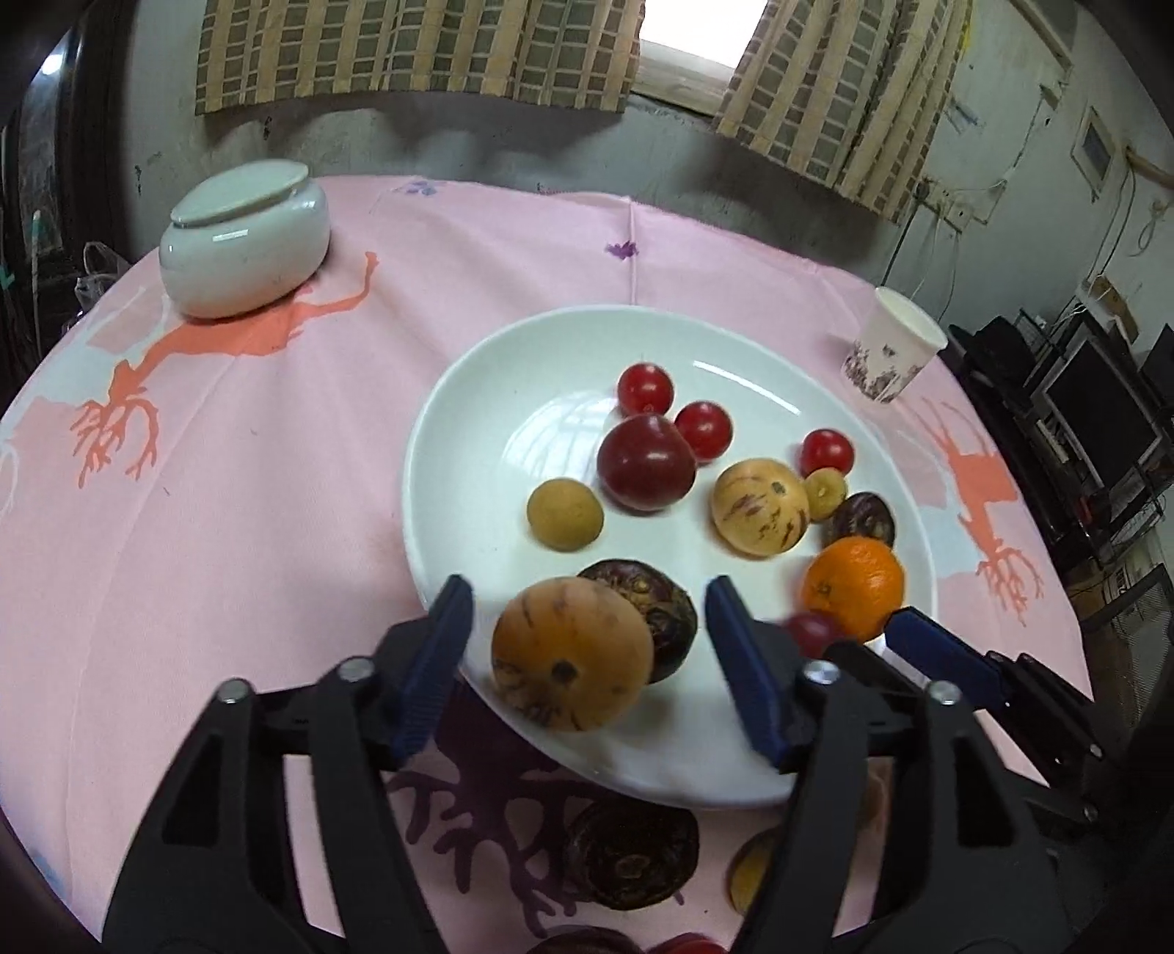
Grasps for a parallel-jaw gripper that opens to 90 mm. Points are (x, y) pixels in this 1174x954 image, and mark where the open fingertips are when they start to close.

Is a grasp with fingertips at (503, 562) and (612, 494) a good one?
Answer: No

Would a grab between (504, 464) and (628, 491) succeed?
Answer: No

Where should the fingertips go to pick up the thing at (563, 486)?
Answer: [[492, 513], [627, 537]]

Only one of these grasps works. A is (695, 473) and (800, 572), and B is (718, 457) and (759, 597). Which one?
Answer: B

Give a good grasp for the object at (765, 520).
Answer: [[718, 456], [768, 598]]

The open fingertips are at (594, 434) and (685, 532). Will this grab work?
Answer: Yes

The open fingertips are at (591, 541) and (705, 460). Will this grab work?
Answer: No

